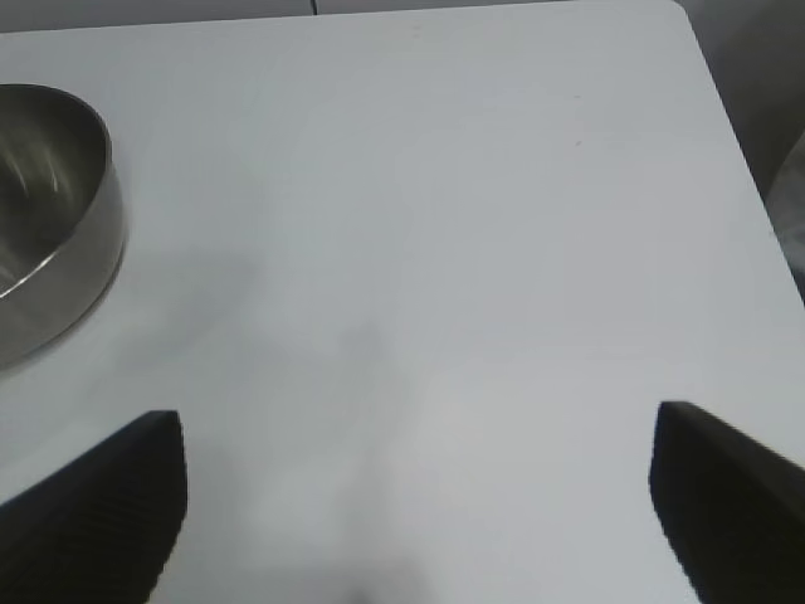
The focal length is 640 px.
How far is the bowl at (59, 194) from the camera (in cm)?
41.6
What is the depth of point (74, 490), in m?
0.089
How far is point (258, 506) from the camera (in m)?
0.329
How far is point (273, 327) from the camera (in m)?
0.397
